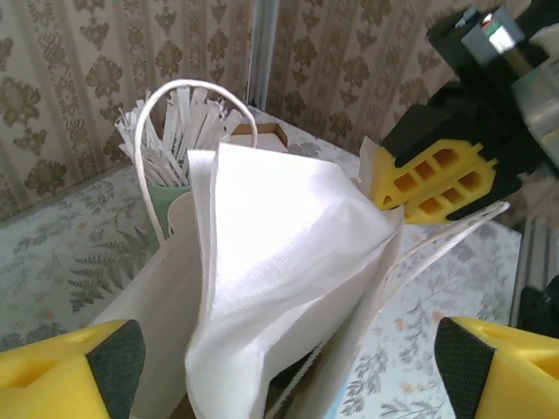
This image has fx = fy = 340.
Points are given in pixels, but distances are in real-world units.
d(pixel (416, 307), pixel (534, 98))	449 mm
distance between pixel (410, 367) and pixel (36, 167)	645 mm
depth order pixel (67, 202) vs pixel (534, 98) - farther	Pixel (67, 202)
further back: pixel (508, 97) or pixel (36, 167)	Pixel (36, 167)
